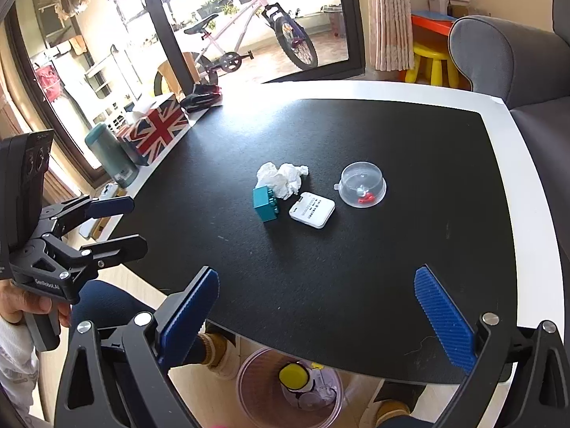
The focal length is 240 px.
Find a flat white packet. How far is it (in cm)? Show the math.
Location: (312, 210)
Edge pixels: (295, 203), (330, 216)
Size in the image = √((330 − 295)² + (216 − 203)²) = 37 px
Real size ≈ 4.7 cm
Distance from the camera = focal length × real size / size in the image = 240 × 4.7 / 37 = 30.5 cm
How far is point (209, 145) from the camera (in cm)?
44.9
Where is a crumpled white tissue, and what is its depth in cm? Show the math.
Location: (282, 178)
Edge pixels: (279, 198), (284, 163)
Size in the image = √((284 − 279)² + (198 − 163)²) = 35 px
Real size ≈ 4.8 cm
Distance from the camera = focal length × real size / size in the image = 240 × 4.8 / 35 = 32.9 cm
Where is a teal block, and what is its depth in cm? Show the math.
Location: (266, 202)
Edge pixels: (260, 187), (270, 221)
Size in the image = √((270 − 260)² + (221 − 187)²) = 35 px
Real size ≈ 4.4 cm
Distance from the camera = focal length × real size / size in the image = 240 × 4.4 / 35 = 30.2 cm
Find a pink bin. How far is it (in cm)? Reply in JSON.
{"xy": [260, 399], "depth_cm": 41.5}
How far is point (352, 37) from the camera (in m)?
1.269
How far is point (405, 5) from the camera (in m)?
0.881
